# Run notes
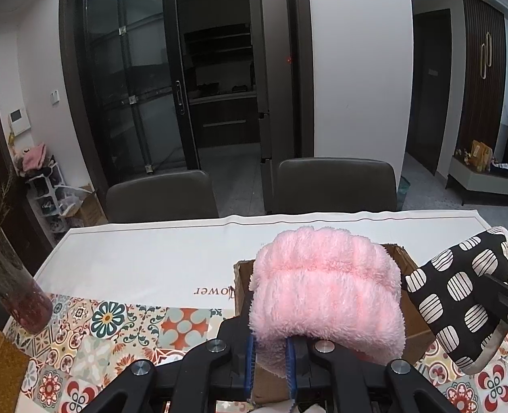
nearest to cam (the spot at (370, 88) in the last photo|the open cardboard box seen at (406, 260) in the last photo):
The open cardboard box seen at (406, 260) in the last photo
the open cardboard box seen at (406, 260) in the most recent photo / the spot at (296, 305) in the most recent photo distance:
29 cm
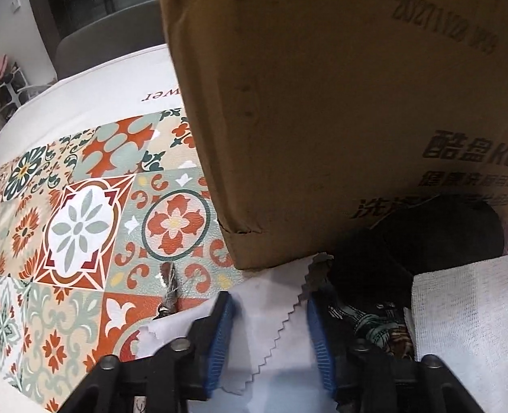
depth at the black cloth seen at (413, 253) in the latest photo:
9 cm
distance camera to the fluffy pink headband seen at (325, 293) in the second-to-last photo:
8 cm
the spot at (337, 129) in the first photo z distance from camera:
133 cm
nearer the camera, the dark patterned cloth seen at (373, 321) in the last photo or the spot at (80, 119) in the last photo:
The dark patterned cloth seen at (373, 321) in the last photo
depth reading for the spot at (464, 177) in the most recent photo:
7 cm
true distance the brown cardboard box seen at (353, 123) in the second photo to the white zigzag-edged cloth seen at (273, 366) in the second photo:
10 cm
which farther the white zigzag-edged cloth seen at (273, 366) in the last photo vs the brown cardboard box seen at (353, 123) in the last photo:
The white zigzag-edged cloth
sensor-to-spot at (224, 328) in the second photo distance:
9 cm
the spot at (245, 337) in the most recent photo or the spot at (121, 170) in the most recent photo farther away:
The spot at (121, 170) in the most recent photo
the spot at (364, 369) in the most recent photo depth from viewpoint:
6 cm
